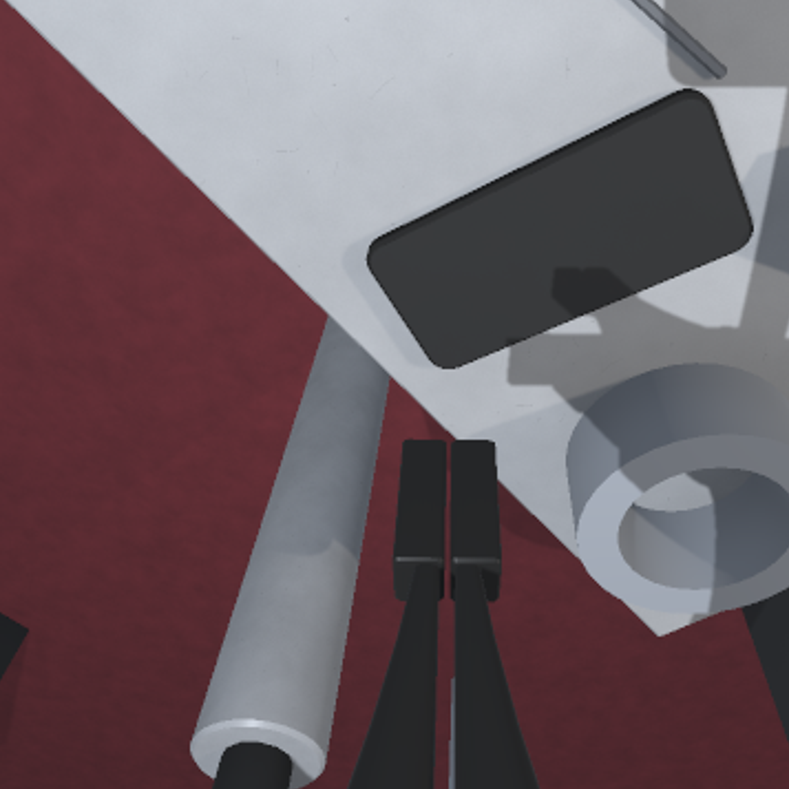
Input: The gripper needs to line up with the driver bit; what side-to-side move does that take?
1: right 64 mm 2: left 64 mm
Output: 1
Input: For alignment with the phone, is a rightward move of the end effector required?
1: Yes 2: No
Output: 1
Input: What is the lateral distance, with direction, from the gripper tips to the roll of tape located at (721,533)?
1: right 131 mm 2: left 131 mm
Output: 1
